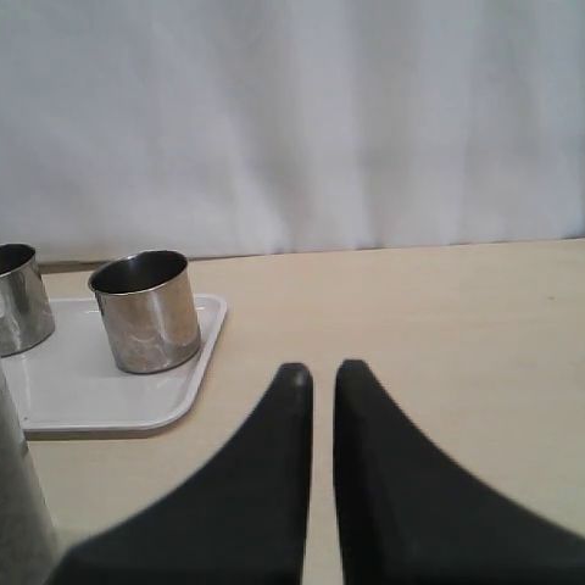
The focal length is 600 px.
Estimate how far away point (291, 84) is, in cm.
63.6
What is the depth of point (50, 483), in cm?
40.5
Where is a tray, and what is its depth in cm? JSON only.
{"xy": [68, 389], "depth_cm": 50.2}
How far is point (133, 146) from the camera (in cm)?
66.4
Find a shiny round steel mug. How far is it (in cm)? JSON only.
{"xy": [141, 291], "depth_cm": 48.4}
